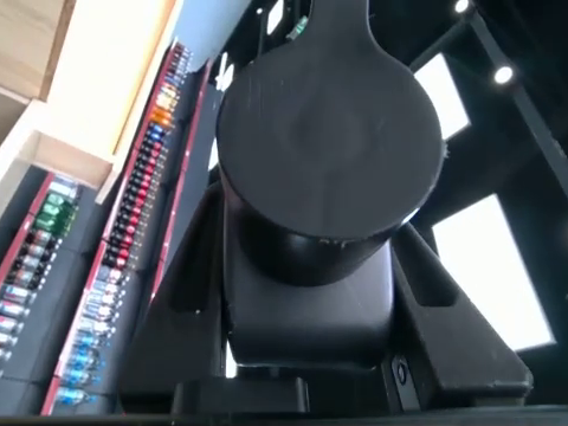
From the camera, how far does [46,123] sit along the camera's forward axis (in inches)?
30.99

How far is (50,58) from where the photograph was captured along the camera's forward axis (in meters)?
0.645

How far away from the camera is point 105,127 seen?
0.911 meters

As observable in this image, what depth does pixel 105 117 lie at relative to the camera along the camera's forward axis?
92.9cm

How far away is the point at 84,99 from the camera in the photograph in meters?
0.922

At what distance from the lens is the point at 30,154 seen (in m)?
0.787

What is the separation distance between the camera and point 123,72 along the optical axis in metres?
1.056
